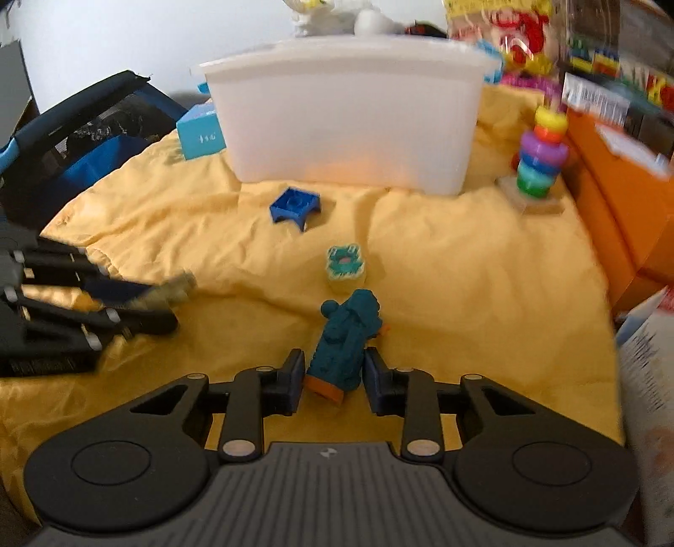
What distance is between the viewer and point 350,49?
18.4cm

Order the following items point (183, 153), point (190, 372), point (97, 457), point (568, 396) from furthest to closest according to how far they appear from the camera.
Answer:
point (183, 153)
point (190, 372)
point (568, 396)
point (97, 457)

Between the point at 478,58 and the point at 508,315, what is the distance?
0.18 meters

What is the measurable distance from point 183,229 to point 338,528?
11.20 inches

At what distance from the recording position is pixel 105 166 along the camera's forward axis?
54.7cm

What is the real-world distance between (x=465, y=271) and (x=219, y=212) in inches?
8.62

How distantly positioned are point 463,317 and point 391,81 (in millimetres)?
181

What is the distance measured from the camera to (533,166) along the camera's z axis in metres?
0.24

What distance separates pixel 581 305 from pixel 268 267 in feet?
0.75

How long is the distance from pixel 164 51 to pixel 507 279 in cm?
117.0

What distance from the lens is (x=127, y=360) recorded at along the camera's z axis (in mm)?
176

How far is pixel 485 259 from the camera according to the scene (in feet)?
0.70

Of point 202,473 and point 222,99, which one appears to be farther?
point 222,99

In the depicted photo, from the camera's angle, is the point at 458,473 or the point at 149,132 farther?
the point at 149,132

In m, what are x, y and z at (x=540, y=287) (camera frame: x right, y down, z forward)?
(0.147, 0.003, 0.190)

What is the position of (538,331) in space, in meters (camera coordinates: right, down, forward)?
(0.128, 0.031, 0.164)

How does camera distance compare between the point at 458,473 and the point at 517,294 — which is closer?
the point at 458,473

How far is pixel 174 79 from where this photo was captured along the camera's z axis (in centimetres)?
82.4

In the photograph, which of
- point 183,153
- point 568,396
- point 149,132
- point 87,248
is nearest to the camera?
point 568,396

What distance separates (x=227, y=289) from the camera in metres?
0.21

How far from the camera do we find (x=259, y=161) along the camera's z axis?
29.3 cm

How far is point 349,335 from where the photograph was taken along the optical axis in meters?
0.14

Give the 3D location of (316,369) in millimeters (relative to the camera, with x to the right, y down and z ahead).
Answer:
(-7, 37, 129)
